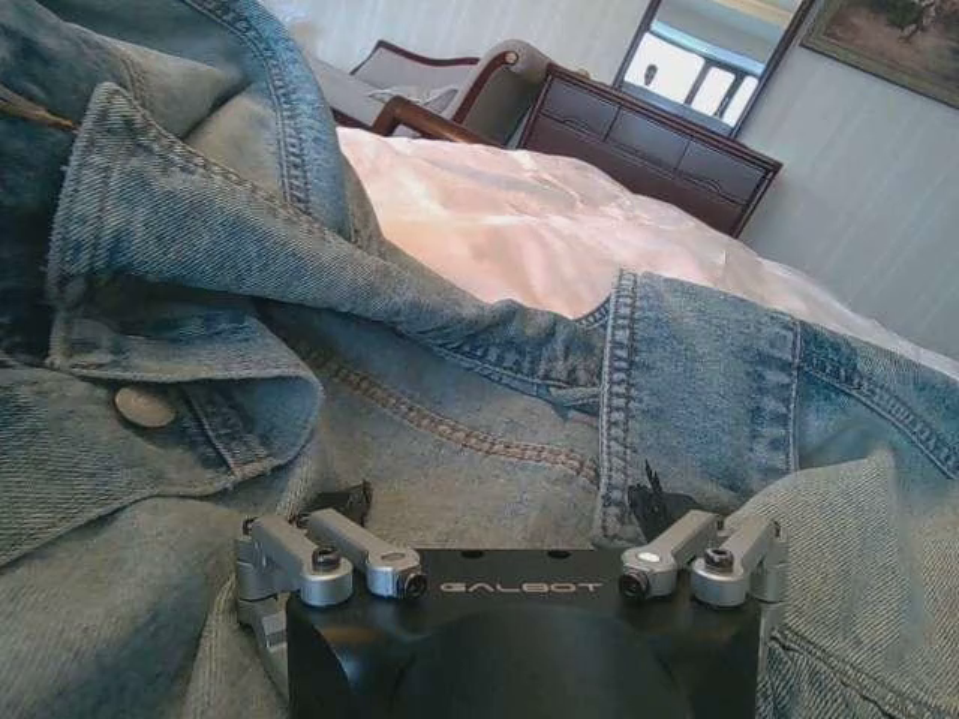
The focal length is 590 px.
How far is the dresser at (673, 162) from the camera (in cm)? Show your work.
Physical span ~ 113.1 cm
Opposite edges: (536, 105), (759, 199)
Span in pixels = sqrt((759 - 536)**2 + (199 - 105)**2) = 242 px
Distance from the camera = focal length * physical span / span in pixels = 590 * 113.1 / 242 = 275.7 cm
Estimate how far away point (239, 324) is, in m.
0.212
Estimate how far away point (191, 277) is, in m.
0.198
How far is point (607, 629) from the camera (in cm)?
10.3
